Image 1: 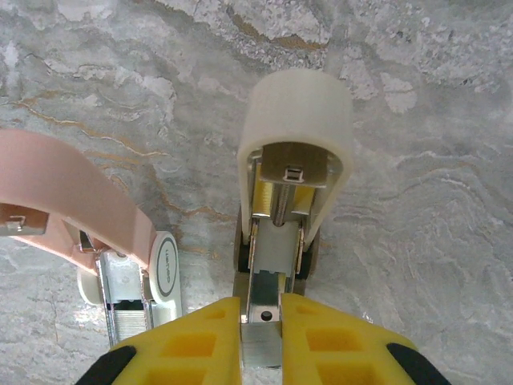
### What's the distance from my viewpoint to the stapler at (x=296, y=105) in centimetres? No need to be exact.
5 centimeters

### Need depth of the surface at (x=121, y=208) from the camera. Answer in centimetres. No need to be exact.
9 centimeters

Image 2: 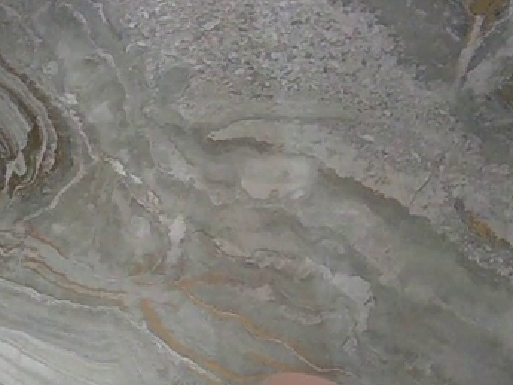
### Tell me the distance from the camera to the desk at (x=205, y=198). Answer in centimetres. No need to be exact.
20 centimeters

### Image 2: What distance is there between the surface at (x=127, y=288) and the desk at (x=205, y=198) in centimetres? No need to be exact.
4 centimeters

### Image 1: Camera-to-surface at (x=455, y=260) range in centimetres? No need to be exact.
12 centimeters

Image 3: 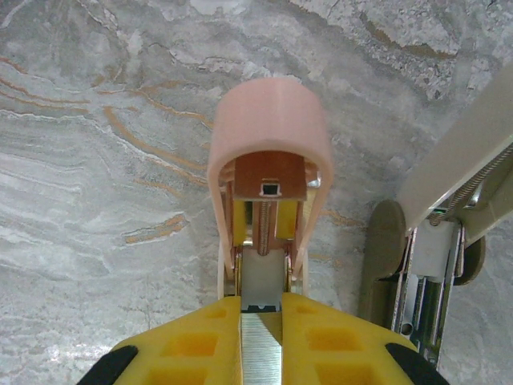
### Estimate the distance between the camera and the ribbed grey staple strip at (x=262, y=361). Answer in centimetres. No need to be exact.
9 centimeters

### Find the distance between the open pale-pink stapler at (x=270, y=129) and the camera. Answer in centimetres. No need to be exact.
5 centimeters

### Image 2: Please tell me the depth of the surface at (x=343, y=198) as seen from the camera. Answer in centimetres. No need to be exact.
19 centimeters

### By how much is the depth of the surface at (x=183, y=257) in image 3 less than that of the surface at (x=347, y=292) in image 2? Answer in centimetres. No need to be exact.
6 centimeters

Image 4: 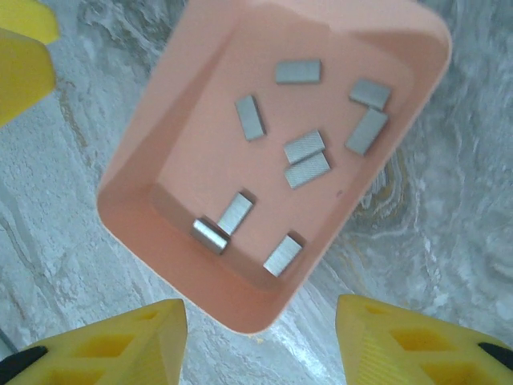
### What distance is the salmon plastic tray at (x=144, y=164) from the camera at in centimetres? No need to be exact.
21 centimeters

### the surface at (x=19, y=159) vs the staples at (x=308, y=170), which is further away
the surface at (x=19, y=159)

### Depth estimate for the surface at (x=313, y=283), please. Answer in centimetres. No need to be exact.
20 centimeters

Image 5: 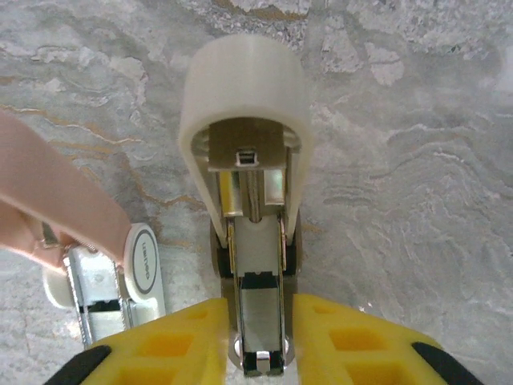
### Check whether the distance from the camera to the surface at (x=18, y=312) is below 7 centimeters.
no

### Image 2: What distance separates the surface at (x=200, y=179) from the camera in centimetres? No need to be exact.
20 centimeters

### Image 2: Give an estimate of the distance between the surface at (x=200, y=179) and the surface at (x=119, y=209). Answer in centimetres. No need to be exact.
3 centimeters

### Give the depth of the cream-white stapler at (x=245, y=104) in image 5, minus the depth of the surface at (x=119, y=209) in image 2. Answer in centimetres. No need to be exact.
-16 centimeters

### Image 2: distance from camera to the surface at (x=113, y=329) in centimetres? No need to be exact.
19 centimeters

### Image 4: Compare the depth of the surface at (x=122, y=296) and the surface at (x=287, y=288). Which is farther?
the surface at (x=122, y=296)

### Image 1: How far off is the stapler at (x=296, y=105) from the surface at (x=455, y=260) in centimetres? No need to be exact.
11 centimeters

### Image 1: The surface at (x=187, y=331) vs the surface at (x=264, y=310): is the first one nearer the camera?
yes

